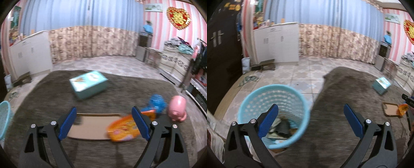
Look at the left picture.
> What is the distance between the camera and the brown rug at pixel (51, 100) (centimetres)? Leave out the unit.
23.6
> Looking at this photo, what's the depth of the orange snack wrapper at pixel (123, 130) (centimetres)? Leave out the unit.
16.3
> Estimate the distance between the camera and the teal box at pixel (89, 84). Answer in centimetres. Leave out the unit.
25.3
> How far off is the spot at (124, 93) from whoever took this picture (centimetres)? Leave out the unit.
28.6
